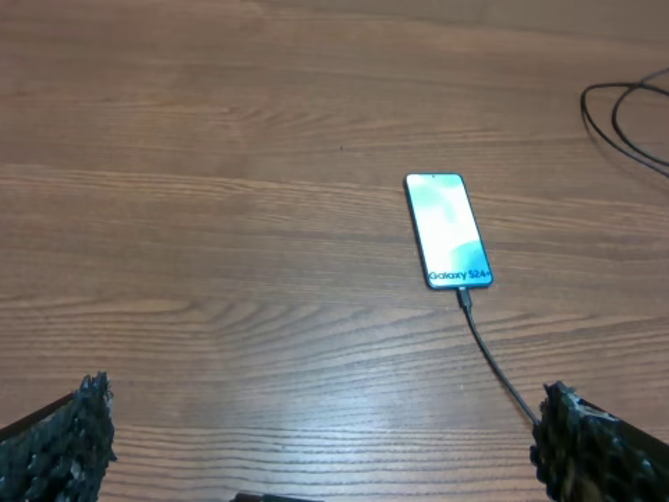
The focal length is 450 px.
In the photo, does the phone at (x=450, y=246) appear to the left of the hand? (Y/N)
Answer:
N.
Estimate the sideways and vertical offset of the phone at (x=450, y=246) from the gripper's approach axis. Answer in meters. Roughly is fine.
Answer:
right: 0.14 and down: 0.15
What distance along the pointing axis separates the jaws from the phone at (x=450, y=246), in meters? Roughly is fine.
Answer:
0.40
